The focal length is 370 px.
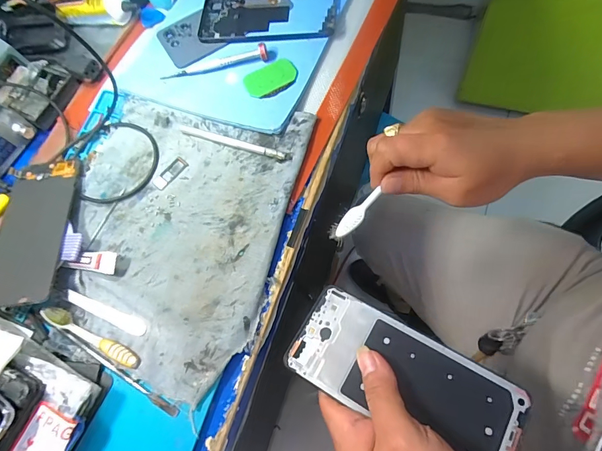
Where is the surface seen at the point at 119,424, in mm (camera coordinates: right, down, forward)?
(-148, 162, 302)

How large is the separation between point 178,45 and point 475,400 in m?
0.459

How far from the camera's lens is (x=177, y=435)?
293 mm

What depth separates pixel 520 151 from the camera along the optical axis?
28.6 centimetres

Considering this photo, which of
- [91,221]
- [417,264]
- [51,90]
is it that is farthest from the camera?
[417,264]

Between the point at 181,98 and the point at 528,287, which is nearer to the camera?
the point at 181,98

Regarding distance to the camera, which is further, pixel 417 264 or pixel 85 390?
pixel 417 264

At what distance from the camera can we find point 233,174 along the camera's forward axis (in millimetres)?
368

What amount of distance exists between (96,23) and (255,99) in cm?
23.8

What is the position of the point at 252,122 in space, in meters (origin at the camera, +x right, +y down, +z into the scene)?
(-0.049, -0.104, 0.375)

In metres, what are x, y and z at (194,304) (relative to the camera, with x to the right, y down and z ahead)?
(-0.094, 0.070, 0.327)

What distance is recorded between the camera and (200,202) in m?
0.365

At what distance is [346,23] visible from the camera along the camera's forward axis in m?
0.426

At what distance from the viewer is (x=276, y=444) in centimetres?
54.7

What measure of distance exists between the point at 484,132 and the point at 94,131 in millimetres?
388

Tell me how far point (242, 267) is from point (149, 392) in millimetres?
127

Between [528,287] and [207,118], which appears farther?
[528,287]

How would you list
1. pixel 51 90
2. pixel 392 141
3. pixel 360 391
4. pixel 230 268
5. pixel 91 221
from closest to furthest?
pixel 360 391 → pixel 392 141 → pixel 230 268 → pixel 91 221 → pixel 51 90

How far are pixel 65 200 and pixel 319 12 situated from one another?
13.47 inches

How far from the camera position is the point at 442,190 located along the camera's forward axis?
0.297 m

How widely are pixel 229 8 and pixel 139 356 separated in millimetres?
395

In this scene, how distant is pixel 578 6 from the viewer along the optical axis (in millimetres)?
853

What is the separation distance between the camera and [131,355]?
31.2cm
